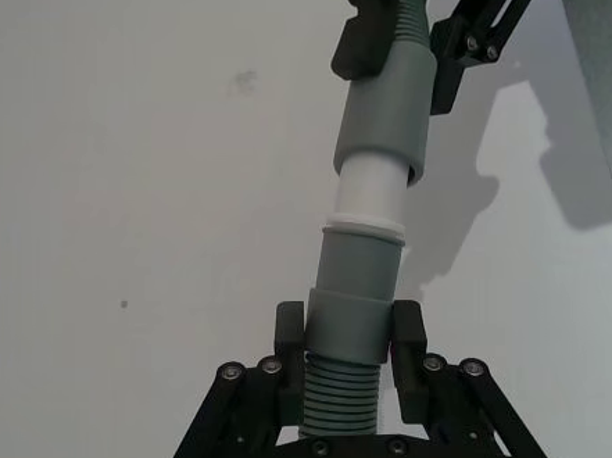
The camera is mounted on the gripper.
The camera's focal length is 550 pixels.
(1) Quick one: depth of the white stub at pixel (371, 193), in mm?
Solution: 165 millimeters
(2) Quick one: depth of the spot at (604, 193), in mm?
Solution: 263 millimeters
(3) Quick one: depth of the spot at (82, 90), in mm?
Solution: 413 millimeters
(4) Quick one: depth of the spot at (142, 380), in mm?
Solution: 350 millimeters
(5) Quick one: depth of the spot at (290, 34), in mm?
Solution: 352 millimeters
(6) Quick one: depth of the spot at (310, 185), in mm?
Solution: 328 millimeters
